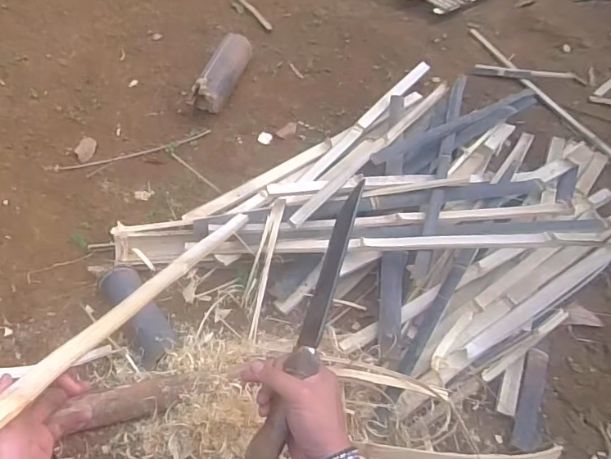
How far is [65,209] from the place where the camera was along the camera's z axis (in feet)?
3.813

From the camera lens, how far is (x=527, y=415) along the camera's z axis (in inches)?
38.02

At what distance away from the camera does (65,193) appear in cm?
119.6

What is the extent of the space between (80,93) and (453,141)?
3.715ft

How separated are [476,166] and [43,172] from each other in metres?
1.194

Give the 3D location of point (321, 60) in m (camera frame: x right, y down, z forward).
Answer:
(0.046, -0.606, 1.800)

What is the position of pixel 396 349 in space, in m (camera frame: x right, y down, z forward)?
(0.175, 0.240, 0.959)

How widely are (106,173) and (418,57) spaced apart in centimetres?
125.9

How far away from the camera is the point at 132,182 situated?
49.84 inches

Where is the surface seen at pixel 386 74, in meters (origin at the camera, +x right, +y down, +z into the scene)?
(0.276, -0.549, 1.806)

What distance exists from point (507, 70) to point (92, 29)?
1513 millimetres

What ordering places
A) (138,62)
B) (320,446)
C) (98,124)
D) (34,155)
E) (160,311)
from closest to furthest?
(320,446) < (160,311) < (34,155) < (98,124) < (138,62)

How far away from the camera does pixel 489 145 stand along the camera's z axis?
1.475 meters

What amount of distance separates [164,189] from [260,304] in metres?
0.457

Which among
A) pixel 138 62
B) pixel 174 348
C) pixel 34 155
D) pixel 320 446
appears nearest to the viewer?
pixel 320 446

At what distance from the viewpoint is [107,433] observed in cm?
81.5

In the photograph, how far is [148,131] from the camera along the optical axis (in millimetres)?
1416

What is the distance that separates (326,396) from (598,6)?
259.1 centimetres

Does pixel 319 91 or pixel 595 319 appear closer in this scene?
pixel 595 319

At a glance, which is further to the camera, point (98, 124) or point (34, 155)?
point (98, 124)

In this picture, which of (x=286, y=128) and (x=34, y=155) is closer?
(x=34, y=155)

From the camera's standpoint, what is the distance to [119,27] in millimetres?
1722

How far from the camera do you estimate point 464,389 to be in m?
0.979
